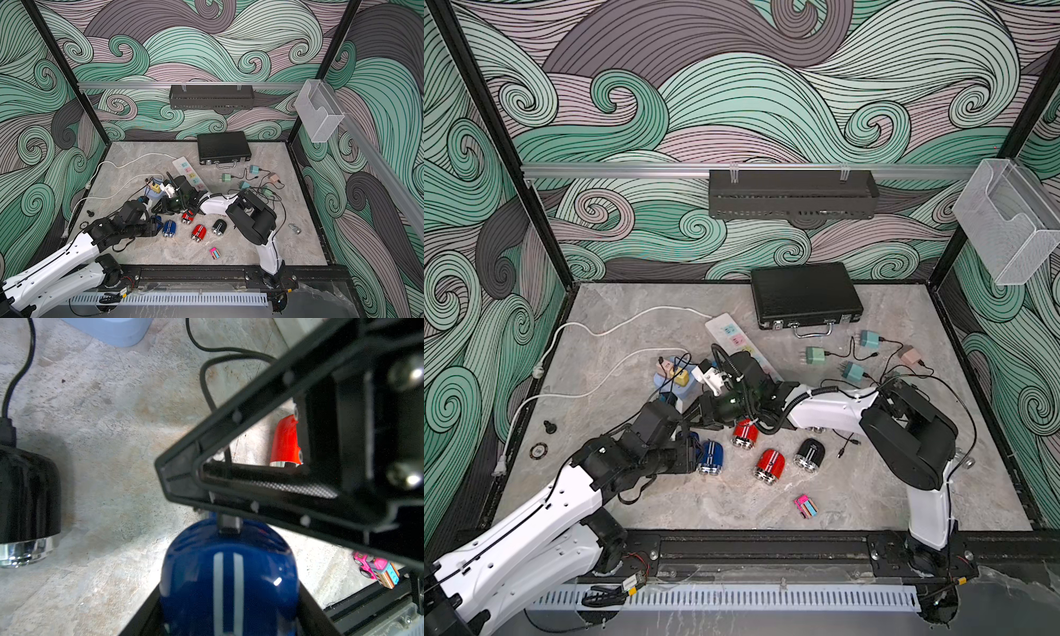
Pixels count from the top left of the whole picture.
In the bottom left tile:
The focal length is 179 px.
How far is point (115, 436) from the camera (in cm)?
15.2
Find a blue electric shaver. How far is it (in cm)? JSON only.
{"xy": [228, 579], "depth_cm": 6.6}
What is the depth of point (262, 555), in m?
0.067
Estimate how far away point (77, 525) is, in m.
0.141
